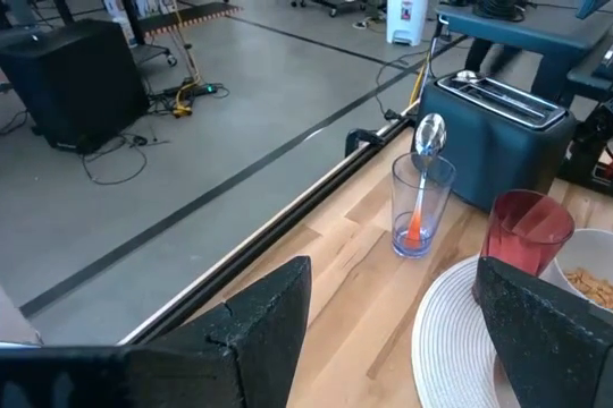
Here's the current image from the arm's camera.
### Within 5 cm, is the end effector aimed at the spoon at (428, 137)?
No.

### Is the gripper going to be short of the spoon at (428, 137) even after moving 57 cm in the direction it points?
No.

